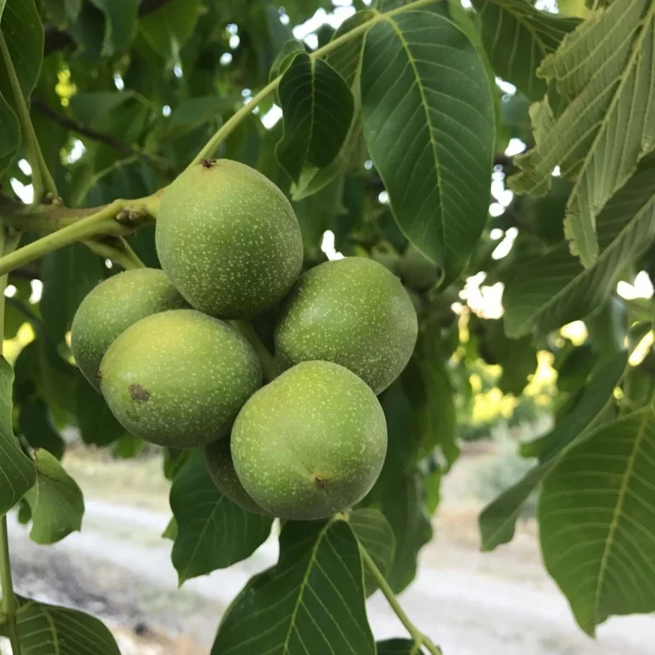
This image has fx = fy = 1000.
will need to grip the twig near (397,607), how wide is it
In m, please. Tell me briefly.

Somewhere near 0.003 m.

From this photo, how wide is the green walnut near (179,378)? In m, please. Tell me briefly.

Maybe 0.040 m.

